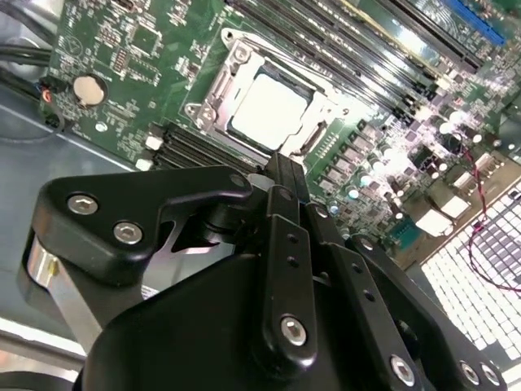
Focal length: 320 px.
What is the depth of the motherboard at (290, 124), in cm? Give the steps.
True size ~ 31.4 cm
Edges: (70, 124), (501, 124)
Size in the image = 501 - 70 = 431 px
Depth = focal length * true size / size in the image = 320 * 31.4 / 431 = 23.3 cm
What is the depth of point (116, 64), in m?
0.21
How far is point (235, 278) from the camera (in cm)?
7.9
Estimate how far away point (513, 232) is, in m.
0.20
